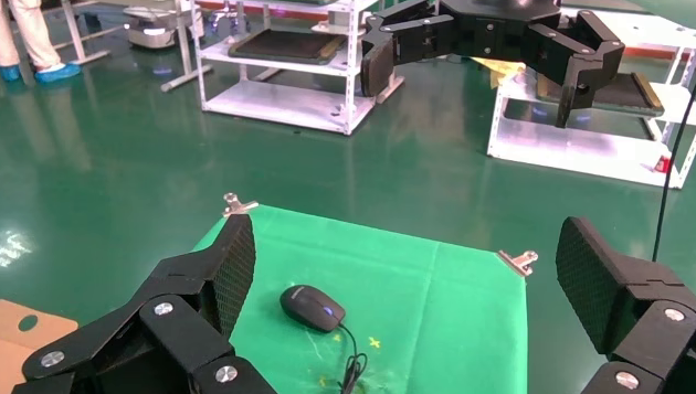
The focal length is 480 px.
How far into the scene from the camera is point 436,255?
86.3 centimetres

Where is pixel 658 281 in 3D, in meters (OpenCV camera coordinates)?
(0.077, 0.021, 0.113)

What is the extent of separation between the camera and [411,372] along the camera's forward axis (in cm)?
66.0

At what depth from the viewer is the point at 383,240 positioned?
90.1cm

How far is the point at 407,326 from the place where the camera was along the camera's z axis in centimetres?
72.7

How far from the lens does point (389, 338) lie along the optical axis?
2.323 feet

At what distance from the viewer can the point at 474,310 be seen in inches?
29.77

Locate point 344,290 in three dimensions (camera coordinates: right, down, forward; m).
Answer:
(-0.005, 0.154, 0.788)

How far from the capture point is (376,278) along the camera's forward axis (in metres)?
0.815

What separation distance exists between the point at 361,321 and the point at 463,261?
0.764ft

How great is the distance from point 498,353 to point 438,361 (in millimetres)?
93

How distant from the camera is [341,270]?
828mm

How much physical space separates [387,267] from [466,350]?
206mm

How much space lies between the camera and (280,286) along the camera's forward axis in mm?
796

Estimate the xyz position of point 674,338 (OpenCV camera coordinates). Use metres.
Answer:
(0.066, 0.028, 0.091)
